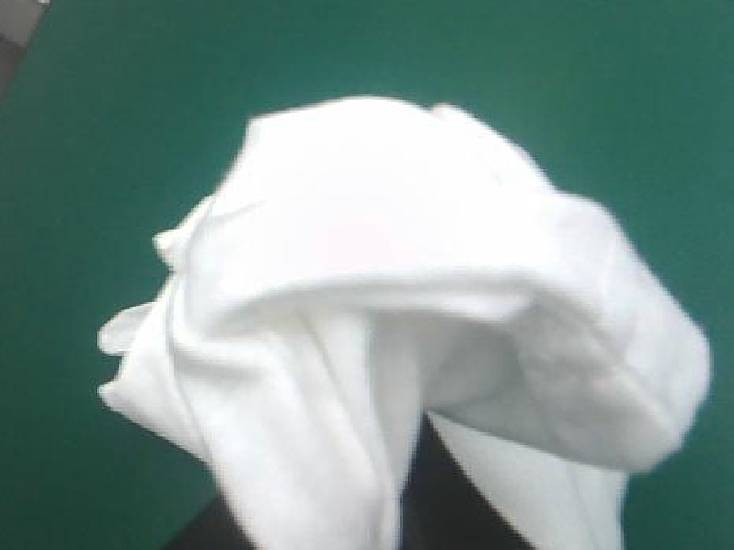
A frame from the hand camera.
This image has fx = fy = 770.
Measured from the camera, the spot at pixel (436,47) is 443 mm away.
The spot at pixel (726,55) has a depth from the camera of 356 mm.
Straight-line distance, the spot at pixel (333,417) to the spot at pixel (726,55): 323 mm.
